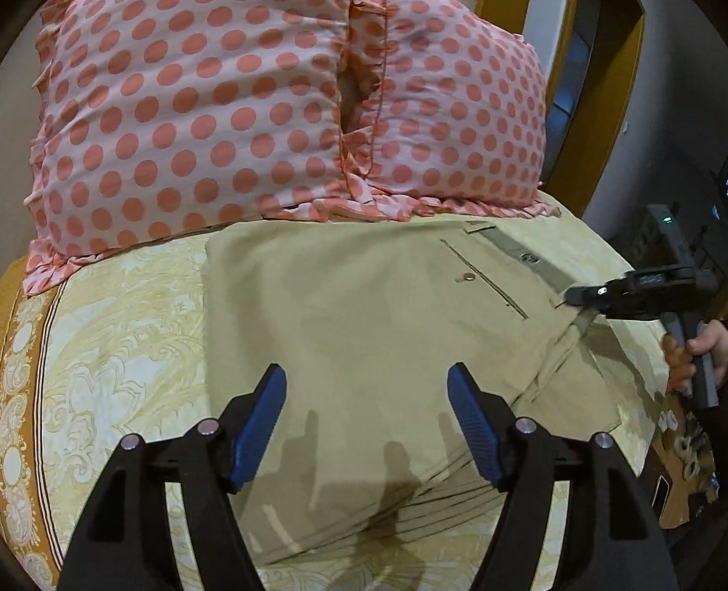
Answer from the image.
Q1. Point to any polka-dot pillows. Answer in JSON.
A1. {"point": [203, 109]}

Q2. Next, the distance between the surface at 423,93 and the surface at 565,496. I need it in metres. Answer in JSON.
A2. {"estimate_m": 0.479}

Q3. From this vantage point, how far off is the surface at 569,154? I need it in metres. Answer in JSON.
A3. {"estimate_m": 1.268}

